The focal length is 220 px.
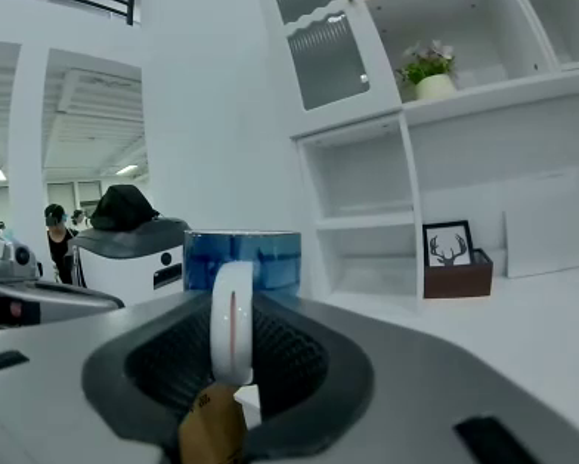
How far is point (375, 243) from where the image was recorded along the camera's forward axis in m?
0.809

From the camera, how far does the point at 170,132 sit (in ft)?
4.023

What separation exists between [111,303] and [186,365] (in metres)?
0.110

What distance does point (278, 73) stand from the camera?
0.553m

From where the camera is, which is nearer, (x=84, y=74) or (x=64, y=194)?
(x=84, y=74)

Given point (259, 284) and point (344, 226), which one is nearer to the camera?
point (259, 284)

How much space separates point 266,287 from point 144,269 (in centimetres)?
82.6

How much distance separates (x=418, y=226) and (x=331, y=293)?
350mm

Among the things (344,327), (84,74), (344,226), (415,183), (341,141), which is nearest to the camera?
(344,327)

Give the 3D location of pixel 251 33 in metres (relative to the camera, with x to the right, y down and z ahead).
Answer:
(-0.138, -0.950, 0.802)

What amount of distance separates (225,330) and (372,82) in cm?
58.7

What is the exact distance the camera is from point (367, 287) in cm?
75.2

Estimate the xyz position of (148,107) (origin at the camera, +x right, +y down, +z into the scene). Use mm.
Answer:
(-1068, -943, 1305)

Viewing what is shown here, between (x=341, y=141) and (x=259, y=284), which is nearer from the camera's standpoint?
(x=259, y=284)

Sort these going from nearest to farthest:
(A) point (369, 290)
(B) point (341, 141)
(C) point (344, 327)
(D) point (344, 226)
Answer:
(C) point (344, 327)
(D) point (344, 226)
(B) point (341, 141)
(A) point (369, 290)

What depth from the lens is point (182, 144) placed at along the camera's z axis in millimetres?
1189

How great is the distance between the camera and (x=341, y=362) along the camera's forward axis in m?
0.065

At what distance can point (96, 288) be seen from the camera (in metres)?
0.683

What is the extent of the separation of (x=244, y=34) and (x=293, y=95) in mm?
675

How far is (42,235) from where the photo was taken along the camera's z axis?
81.2 cm

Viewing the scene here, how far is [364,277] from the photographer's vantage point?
2.683ft

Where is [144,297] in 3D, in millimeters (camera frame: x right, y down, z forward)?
(-540, 278, 747)

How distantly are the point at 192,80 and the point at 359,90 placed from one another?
108.7cm
